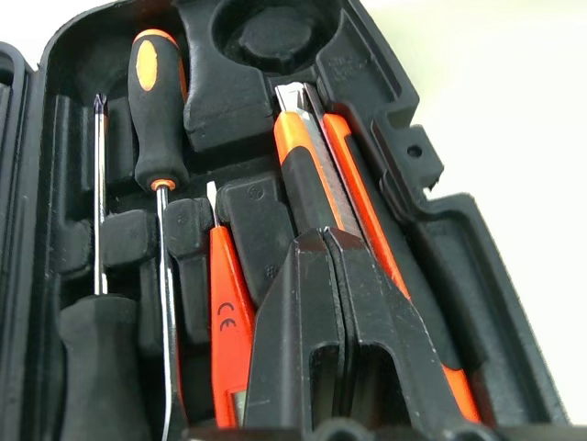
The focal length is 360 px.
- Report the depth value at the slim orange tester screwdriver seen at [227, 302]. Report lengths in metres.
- The depth is 0.11 m.
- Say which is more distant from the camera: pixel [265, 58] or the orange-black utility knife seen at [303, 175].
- My answer is pixel [265, 58].
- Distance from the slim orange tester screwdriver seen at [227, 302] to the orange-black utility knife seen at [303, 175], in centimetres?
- About 5 cm.
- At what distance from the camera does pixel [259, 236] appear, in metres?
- 0.12 m or so.
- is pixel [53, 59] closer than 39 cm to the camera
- yes
